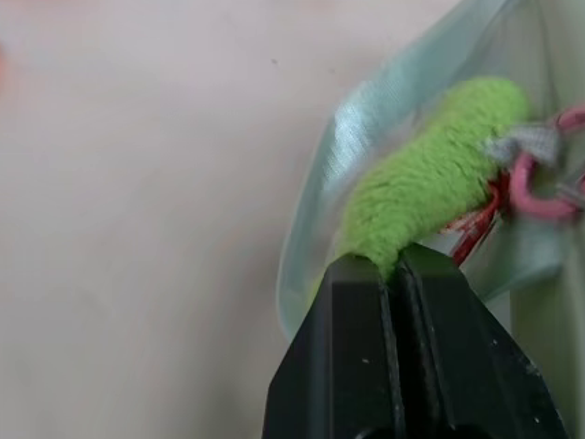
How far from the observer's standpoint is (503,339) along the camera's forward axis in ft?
0.21

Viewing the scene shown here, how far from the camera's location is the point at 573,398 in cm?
7.0

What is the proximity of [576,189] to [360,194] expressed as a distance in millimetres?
36

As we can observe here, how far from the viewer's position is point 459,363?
6.1 centimetres

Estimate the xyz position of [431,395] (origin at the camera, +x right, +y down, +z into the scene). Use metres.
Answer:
(0.016, 0.020, 0.060)

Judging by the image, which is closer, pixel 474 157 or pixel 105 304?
pixel 474 157

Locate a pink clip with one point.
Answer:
(576, 159)

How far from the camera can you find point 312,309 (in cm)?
7.3

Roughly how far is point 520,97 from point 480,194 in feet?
0.07

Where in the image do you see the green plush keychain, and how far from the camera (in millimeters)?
(424, 179), 93 millimeters

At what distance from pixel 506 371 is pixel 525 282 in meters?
0.03

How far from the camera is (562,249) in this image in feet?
0.27

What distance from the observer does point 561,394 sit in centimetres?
7.3

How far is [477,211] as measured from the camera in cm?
9.3

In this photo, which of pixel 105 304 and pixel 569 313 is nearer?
pixel 569 313

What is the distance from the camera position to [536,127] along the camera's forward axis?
93 mm

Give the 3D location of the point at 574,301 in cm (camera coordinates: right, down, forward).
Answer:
(4.2, 1.2, 7.7)
